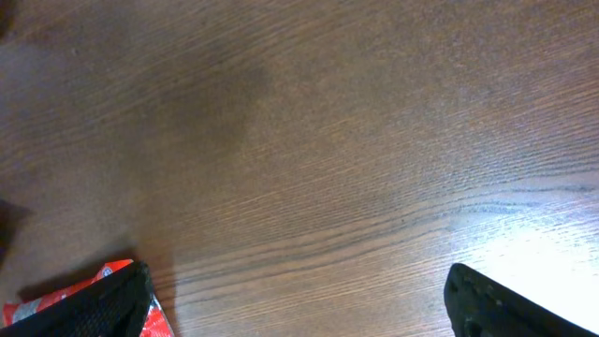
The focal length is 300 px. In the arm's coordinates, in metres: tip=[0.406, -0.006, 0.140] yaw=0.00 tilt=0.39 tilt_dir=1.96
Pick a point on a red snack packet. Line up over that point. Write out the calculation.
Red snack packet: pixel (15, 312)
Where the gripper would land: (327, 199)
Gap right in the image ≈ -0.284 m
Gap up in the image ≈ -0.110 m
Image right, in the arm's axes = (cos(yaw), sin(yaw)) = (cos(0.00), sin(0.00)) = (1.000, 0.000)
Image up, in the arm's axes = (-sin(yaw), cos(yaw)) = (0.000, 1.000)
Move = gap right × image right + gap up × image up = -0.284 × (1.000, 0.000) + (-0.110) × (0.000, 1.000) = (-0.284, -0.110) m
Target = tip + move = (0.406, -0.006) + (-0.284, -0.110) = (0.122, -0.116) m
Distance to move = √((-0.284)² + (-0.110)²) = 0.305 m
Lined up already (within 0.02 m)? 0.305 ≥ 0.02, so no
